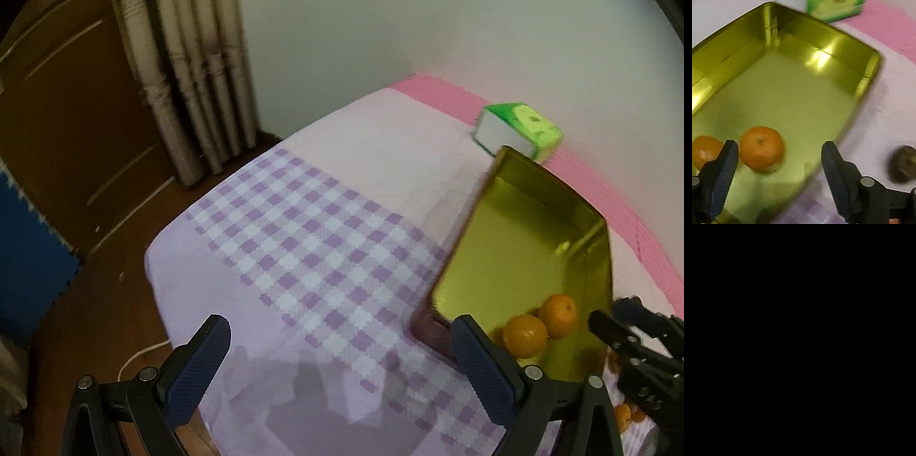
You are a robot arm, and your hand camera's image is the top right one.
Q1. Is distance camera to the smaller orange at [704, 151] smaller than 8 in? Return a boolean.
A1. true

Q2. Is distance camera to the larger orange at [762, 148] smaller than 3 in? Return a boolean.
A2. false

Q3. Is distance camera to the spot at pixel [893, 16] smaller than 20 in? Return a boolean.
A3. true

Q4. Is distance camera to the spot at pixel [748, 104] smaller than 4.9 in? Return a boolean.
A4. false

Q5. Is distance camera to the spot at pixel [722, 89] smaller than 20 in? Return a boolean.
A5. true

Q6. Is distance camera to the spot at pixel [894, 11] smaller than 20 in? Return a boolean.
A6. true

